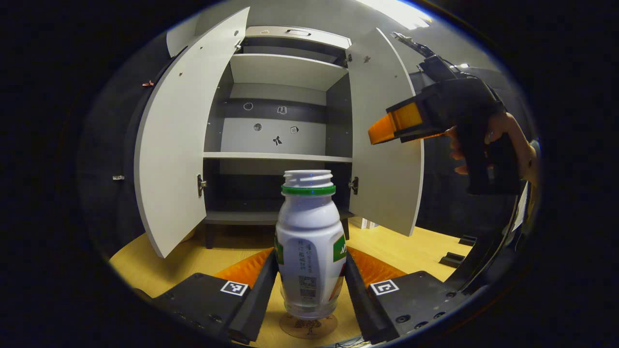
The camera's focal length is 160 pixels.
Tell me the distance from the viewpoint to the spot at pixel (198,262). Roughly is fine. 29 centimeters.
What's the length of the vector from the spot at pixel (385,257) to the spot at pixel (263,208)? Roughly is fine. 45 centimeters.
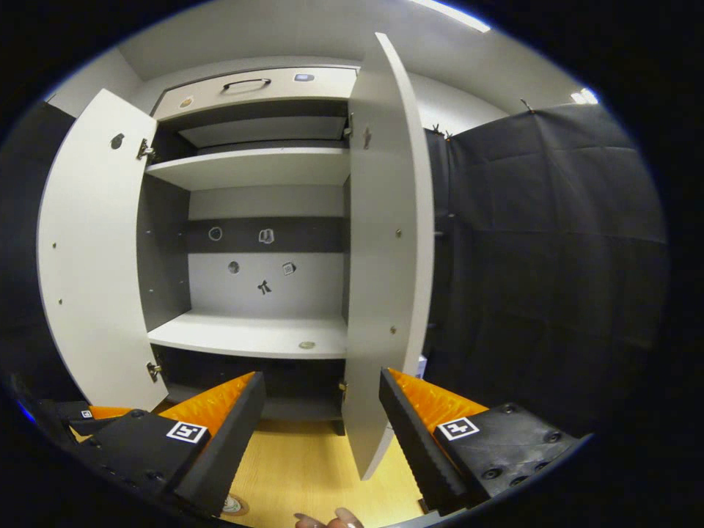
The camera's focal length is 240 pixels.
Tell me the distance from the viewpoint to the spot at pixel (397,378). Roughly is fine. 13 centimeters.
What's the length of the vector from the spot at pixel (143,350) to the spot at pixel (276,277)? Roughly is fine. 43 centimeters.
